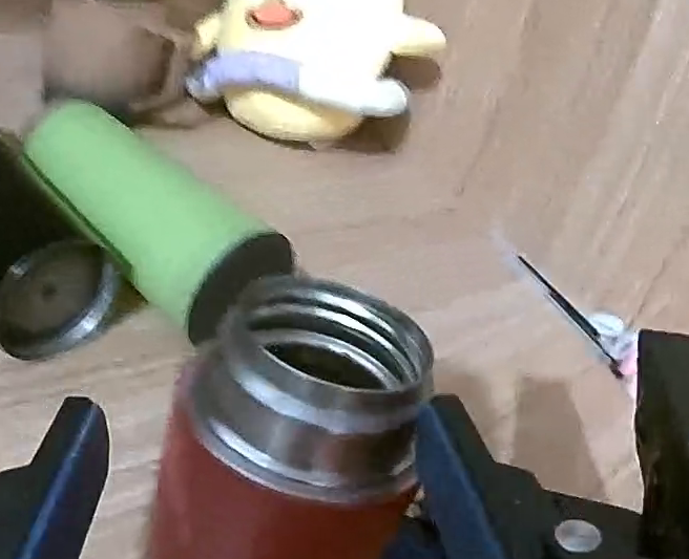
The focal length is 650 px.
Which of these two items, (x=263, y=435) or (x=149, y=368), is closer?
(x=263, y=435)

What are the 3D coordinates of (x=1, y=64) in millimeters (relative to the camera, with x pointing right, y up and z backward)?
(-271, 172, -441)

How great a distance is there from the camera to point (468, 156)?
0.505 m

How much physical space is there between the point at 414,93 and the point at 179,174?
11.27 inches

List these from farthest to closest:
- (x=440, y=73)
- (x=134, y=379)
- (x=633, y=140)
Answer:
(x=440, y=73), (x=633, y=140), (x=134, y=379)

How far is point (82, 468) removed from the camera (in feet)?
0.314

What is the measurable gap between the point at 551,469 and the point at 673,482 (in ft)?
0.647

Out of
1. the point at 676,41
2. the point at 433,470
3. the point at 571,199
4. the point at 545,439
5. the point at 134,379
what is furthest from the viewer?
the point at 571,199

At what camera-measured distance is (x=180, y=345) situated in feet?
0.994

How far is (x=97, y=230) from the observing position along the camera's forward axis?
0.306m

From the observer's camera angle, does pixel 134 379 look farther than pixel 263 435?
Yes

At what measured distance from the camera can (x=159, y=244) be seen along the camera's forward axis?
0.923 feet

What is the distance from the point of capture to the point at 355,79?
44.9 centimetres

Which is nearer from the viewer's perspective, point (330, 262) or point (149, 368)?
point (149, 368)

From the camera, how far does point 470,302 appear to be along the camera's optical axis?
0.411 metres

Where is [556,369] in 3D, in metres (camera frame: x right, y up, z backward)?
(0.130, -0.055, -0.378)

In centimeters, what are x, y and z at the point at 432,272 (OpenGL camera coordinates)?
(5.9, 0.5, -42.9)

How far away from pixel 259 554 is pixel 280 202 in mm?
334

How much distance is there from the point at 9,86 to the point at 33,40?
4.3 cm

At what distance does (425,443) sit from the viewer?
4.67 inches

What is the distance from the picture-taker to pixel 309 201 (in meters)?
0.455

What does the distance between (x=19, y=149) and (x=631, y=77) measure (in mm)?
406
